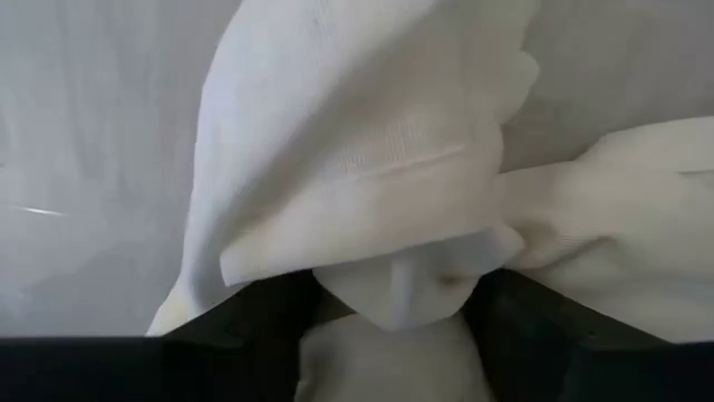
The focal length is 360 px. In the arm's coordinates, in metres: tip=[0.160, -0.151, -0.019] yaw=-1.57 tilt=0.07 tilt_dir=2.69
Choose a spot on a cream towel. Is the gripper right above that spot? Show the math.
Cream towel: at (396, 293)
Where the gripper would land: (392, 267)
Error right in the picture ~ -0.001 m
Error up in the picture ~ 0.014 m, ignoring height (the point only appears below the landing spot because of the viewpoint)
Picture right, in the arm's axes = (cos(yaw), sin(yaw)) = (cos(-1.57), sin(-1.57)) = (0.001, -1.000)
Picture up, in the arm's axes = (-sin(yaw), cos(yaw)) = (1.000, 0.001)
Move = error right * picture right + error up * picture up = -0.001 * (0.001, -1.000) + 0.014 * (1.000, 0.001) = (0.014, 0.001) m
Target = tip + move = (0.160, -0.151) + (0.014, 0.001) = (0.174, -0.150) m
Distance to move = sqrt(0.014**2 + 0.001**2) = 0.014 m
Lined up (within 0.02 m)? 0.014 < 0.02, so yes
